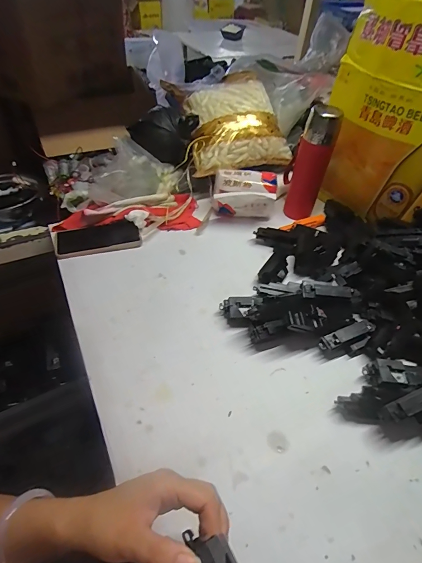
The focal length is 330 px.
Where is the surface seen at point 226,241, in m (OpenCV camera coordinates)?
(0.033, -0.086, 0.713)

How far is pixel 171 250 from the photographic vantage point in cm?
67.2

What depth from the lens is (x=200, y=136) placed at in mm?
727

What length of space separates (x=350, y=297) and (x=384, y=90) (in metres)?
0.381

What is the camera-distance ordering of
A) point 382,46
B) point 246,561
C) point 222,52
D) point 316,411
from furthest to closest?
1. point 222,52
2. point 382,46
3. point 316,411
4. point 246,561

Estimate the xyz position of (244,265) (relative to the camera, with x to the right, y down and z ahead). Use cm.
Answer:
(6.7, -3.3, 66.2)

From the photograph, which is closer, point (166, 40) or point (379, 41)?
point (379, 41)

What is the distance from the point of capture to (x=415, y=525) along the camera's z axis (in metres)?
0.382

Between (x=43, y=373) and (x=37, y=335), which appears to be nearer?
(x=43, y=373)

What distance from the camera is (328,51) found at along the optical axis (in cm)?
96.3

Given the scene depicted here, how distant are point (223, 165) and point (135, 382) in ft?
1.664

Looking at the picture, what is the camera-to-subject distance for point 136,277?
24.02 inches

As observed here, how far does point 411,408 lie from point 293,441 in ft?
0.499

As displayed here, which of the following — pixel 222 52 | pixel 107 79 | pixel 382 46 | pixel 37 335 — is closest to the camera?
pixel 382 46

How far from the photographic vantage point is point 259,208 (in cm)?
74.4

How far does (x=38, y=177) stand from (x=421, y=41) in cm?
77.0

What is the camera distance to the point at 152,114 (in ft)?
2.421

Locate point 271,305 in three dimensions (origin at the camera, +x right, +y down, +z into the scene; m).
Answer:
(0.096, 0.039, 0.529)

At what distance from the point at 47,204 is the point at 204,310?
0.425 meters

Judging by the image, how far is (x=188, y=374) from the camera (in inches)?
19.42

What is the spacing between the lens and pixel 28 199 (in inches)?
27.44

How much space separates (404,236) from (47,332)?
3.513ft

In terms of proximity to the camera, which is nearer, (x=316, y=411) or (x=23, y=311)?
(x=316, y=411)
